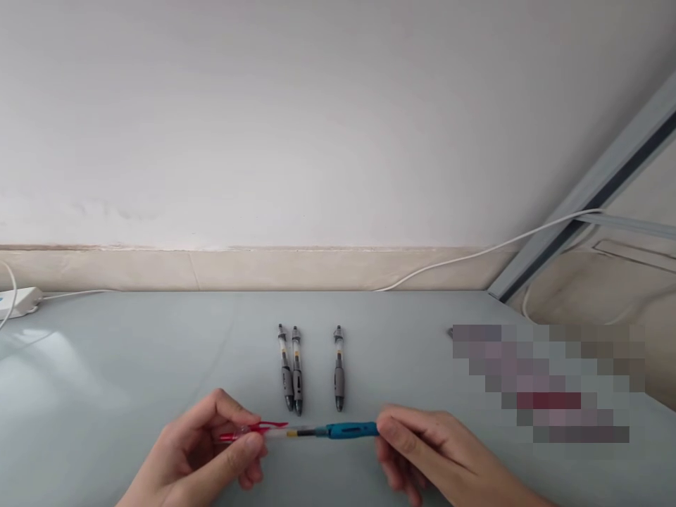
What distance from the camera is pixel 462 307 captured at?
0.505 metres

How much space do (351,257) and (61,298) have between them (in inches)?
23.13

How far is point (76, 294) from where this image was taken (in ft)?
1.045

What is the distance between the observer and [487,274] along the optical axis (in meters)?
0.567

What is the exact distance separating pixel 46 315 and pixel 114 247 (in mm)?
258

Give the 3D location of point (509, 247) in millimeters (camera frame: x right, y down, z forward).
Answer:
(318, -16, 535)

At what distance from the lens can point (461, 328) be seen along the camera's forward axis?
1.326 ft

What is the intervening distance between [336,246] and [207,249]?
0.251 metres

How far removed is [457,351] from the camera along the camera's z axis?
15.83 inches

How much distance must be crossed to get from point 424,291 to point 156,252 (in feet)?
1.895

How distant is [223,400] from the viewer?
0.544 ft

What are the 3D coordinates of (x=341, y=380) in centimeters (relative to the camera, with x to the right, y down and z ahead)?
(0.1, 21.2, 28.7)

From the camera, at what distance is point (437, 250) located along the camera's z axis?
496mm

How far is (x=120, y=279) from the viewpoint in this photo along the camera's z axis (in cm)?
35.0

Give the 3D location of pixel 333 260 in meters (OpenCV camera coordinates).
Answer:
(-0.013, 0.019, 0.444)

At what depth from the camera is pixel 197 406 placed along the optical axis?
15.8 cm
